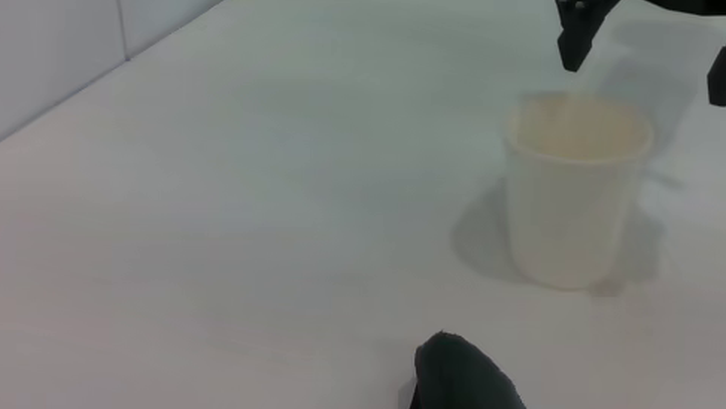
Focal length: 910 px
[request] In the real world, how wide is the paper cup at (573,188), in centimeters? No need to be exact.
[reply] approx. 6 centimeters
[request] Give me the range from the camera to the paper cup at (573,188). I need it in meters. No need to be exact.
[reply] approx. 0.42 meters
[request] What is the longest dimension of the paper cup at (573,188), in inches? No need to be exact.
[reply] approx. 4 inches
